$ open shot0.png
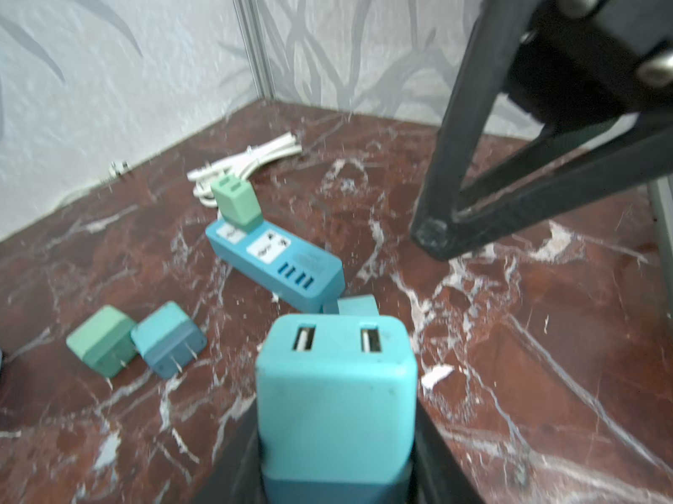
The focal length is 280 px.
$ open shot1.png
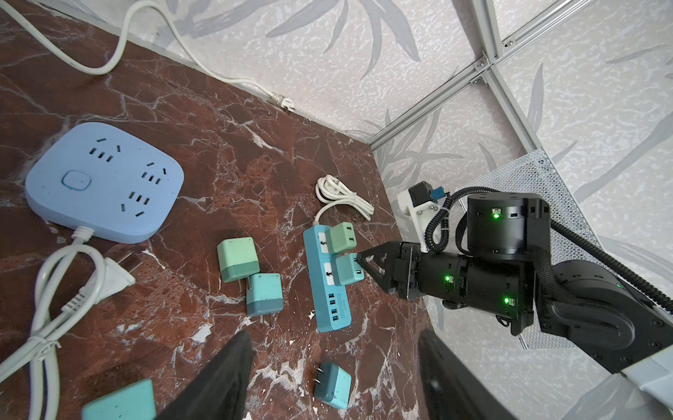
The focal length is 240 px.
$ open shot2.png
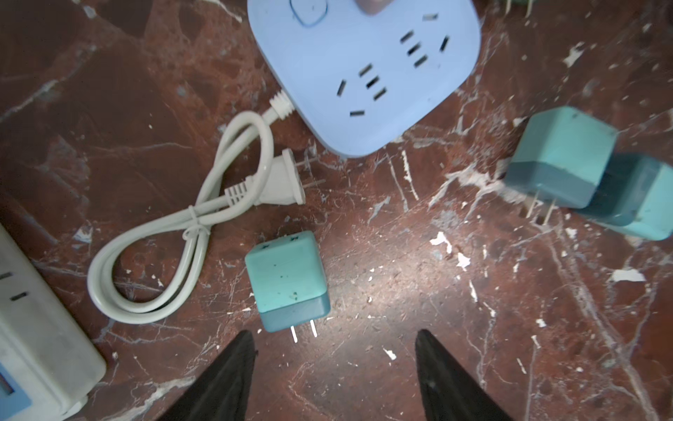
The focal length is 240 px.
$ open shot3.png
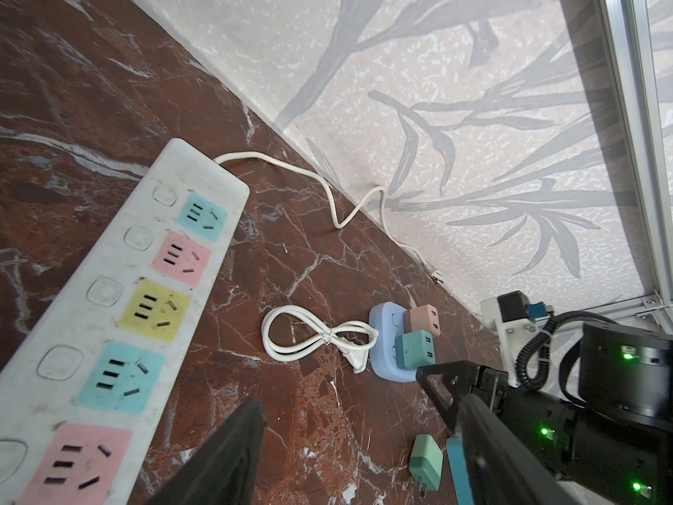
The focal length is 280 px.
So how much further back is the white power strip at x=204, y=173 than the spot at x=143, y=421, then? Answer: Looks like 90 millimeters.
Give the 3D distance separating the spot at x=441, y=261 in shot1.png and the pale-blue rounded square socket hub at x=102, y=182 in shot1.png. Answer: Roughly 365 millimeters in a straight line.
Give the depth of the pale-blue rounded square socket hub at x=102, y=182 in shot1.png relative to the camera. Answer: 220 millimeters or so.
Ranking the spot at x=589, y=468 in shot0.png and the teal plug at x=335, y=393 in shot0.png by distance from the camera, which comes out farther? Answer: The spot at x=589, y=468 in shot0.png, by depth.
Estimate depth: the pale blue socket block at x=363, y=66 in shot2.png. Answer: The pale blue socket block at x=363, y=66 in shot2.png sits about 117 millimeters away.
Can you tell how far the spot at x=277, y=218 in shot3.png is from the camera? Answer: Depth: 365 millimeters.
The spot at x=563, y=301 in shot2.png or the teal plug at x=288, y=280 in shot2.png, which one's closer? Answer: That would be the teal plug at x=288, y=280 in shot2.png.
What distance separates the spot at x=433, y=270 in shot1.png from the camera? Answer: Roughly 294 millimeters from the viewpoint.
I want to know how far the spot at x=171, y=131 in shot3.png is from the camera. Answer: Depth: 307 millimeters.
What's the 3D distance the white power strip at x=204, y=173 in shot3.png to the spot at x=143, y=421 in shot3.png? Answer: 190 millimeters
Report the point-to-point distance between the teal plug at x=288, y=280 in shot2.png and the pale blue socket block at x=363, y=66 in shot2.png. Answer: Just about 114 millimeters.
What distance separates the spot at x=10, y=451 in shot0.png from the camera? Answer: Somewhere near 214 millimeters.
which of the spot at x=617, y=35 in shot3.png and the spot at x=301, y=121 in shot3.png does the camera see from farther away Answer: The spot at x=301, y=121 in shot3.png is more distant.
